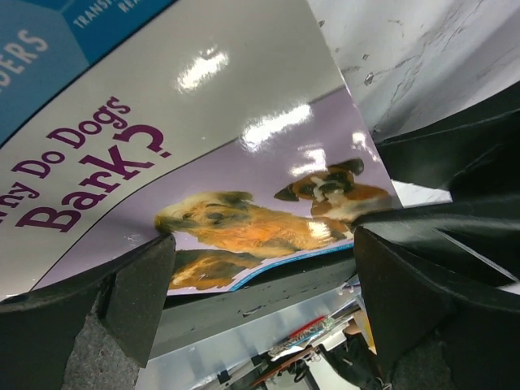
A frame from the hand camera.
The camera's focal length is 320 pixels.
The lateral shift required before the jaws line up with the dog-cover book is 1.4 cm left.
